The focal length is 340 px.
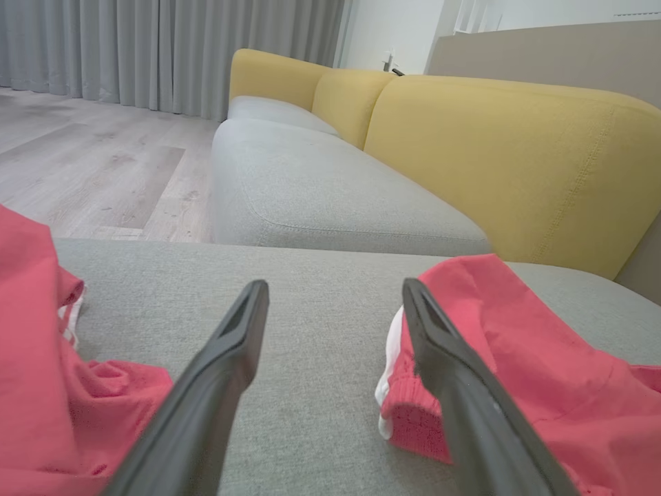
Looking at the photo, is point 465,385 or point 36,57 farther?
point 36,57

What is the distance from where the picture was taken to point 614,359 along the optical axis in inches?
9.55

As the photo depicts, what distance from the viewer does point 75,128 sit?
204.6cm

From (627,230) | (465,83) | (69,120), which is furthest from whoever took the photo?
(69,120)

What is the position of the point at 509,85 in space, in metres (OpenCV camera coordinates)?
(0.469, -0.424, 0.877)

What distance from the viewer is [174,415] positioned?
2.36 inches

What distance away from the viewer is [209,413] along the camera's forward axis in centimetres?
6.3

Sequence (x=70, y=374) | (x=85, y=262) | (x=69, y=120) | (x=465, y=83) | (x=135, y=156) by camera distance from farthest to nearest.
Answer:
(x=69, y=120), (x=135, y=156), (x=465, y=83), (x=85, y=262), (x=70, y=374)

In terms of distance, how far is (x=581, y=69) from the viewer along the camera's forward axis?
3.155ft

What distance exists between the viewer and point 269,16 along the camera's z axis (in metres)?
3.078

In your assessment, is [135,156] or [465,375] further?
[135,156]

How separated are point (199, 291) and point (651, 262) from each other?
96.4 centimetres

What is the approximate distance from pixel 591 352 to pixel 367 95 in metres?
1.604

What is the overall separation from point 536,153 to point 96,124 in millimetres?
2574

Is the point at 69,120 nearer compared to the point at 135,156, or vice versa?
the point at 135,156

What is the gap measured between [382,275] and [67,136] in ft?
7.309

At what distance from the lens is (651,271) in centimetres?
73.6

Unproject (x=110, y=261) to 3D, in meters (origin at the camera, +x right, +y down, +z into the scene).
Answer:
(-0.193, 0.012, 0.293)

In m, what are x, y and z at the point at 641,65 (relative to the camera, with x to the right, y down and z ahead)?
(0.776, -0.459, 0.808)

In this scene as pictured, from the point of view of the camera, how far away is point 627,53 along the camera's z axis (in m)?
0.843

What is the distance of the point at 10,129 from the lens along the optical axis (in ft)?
5.804

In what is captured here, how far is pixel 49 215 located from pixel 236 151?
0.679 meters

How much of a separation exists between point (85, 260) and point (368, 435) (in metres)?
0.273
